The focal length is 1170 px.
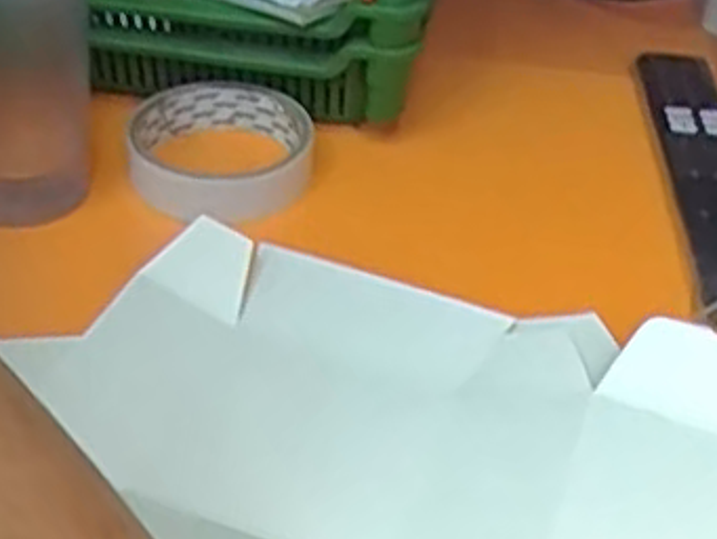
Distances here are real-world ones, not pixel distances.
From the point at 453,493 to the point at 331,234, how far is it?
0.609 ft

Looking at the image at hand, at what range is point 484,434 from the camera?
16.24 inches

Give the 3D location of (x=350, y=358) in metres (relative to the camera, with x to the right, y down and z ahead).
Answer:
(-0.003, 0.033, 0.436)

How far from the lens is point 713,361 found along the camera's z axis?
422 mm

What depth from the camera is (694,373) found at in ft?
1.380

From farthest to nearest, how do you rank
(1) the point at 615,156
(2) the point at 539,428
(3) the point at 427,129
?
(1) the point at 615,156, (3) the point at 427,129, (2) the point at 539,428

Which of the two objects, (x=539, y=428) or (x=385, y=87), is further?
(x=385, y=87)

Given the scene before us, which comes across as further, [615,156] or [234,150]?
[615,156]

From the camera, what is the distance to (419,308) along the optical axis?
0.460m

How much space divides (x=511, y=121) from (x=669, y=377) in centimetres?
24.5

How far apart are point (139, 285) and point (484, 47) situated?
270 millimetres

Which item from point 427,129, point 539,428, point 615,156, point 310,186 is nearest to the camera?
point 539,428

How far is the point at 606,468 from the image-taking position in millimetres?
394

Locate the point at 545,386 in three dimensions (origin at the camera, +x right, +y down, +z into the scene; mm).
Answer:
(68, 42, 425)

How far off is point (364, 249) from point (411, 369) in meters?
0.142

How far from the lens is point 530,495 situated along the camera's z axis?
1.267 feet

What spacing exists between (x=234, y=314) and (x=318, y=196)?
0.360 feet

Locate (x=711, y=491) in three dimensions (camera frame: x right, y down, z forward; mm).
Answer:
(118, 74, 396)

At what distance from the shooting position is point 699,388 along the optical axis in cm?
41.9

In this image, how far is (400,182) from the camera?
1.919 feet

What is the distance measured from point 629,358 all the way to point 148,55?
0.906ft

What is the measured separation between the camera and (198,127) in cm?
57.6

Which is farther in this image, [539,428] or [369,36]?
[369,36]
